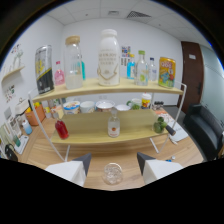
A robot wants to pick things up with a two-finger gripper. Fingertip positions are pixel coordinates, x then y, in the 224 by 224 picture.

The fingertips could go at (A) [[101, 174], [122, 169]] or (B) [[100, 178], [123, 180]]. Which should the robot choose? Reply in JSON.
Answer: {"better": "A", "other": "slips"}

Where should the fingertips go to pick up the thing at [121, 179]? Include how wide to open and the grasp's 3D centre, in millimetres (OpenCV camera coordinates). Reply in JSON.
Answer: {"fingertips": [[101, 175], [124, 174]], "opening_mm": 86, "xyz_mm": [3, 231, 261]}

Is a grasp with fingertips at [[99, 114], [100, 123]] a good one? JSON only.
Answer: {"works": false, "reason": "misses"}

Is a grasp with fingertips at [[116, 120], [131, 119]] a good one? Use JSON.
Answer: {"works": false, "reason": "finger_hits_object"}

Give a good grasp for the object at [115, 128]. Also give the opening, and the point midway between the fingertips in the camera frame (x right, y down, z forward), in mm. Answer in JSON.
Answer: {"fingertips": [[106, 119], [121, 117]], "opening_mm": 46, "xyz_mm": [7, 17, 263]}

